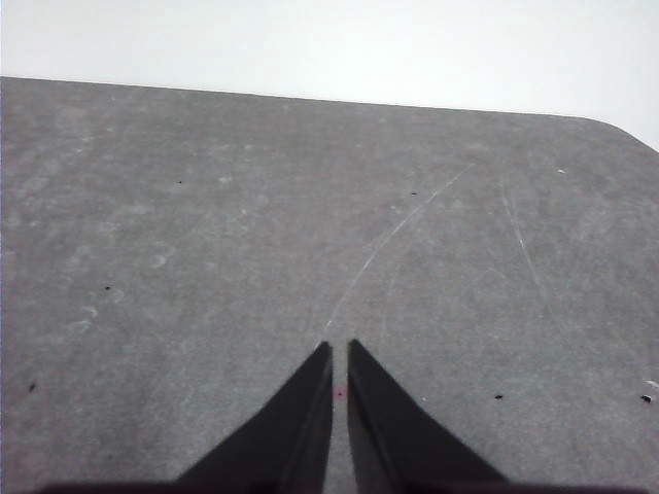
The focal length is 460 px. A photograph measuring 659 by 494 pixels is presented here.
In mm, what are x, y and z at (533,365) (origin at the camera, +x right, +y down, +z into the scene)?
(122, 75, 290)

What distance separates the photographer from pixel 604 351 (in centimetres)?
30.8

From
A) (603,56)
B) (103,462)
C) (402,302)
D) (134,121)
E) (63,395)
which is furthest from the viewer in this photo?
(603,56)

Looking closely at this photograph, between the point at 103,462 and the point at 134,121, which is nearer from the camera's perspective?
the point at 103,462

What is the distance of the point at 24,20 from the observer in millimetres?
618

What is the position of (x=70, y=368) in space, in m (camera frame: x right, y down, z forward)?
(-0.145, 0.067, 0.254)

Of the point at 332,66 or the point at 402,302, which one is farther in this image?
the point at 332,66

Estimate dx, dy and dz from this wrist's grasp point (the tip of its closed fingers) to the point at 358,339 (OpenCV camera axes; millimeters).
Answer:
(12, 30, 171)

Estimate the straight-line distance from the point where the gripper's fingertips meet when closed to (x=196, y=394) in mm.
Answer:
155

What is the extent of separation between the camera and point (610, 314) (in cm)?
34.0

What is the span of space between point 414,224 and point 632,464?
24.0 centimetres

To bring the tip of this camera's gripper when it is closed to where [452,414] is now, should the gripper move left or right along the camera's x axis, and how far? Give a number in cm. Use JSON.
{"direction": "right", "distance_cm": 6.2}

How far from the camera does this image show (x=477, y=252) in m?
0.393

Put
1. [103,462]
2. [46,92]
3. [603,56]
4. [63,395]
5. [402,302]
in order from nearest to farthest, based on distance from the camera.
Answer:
[103,462] < [63,395] < [402,302] < [46,92] < [603,56]

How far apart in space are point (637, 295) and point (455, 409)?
0.206m

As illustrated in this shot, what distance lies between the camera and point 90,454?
21.5cm

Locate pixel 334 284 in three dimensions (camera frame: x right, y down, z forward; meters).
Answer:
(-0.003, 0.028, 0.337)

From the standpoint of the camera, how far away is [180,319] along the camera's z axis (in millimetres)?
293

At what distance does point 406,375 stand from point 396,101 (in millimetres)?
525

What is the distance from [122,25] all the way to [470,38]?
0.476 m

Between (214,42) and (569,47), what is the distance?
1.640 ft

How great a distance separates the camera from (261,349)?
27.9cm

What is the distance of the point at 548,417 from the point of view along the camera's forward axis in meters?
0.259

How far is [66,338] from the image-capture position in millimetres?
271

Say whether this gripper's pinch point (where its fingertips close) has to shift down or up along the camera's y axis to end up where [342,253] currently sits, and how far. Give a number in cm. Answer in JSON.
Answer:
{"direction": "up", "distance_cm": 2.3}

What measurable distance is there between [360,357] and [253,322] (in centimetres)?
19.8

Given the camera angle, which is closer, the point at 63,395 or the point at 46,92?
the point at 63,395
